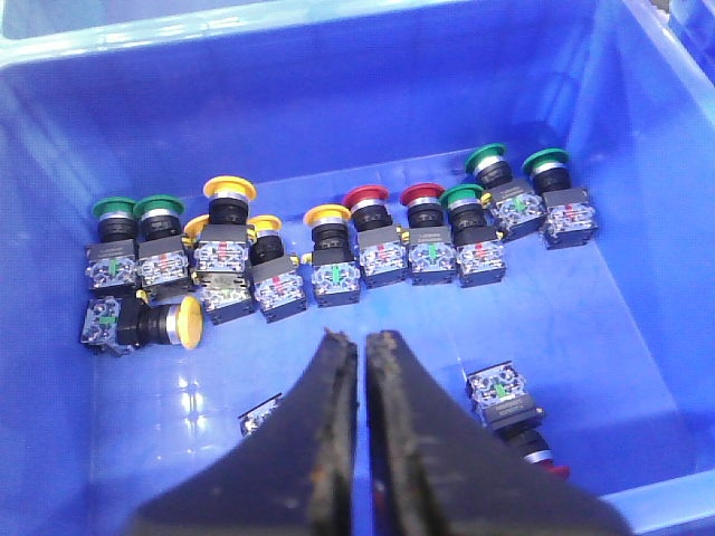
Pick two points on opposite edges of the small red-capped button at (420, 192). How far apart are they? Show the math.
Real size ≈ 3.5 cm
Edges: (400, 197), (442, 187)
Size in the image = √((442 - 400)² + (197 - 187)²) = 43 px
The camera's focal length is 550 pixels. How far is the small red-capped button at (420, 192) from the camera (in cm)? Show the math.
Distance = focal length · real size / size in the image = 550 · 3.5 / 43 = 44.8 cm
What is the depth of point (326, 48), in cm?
37.0
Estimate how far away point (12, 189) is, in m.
0.335
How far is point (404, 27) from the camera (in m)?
0.369
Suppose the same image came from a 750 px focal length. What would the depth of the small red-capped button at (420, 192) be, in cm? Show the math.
Distance = focal length · real size / size in the image = 750 · 3.5 / 43 = 61.0 cm
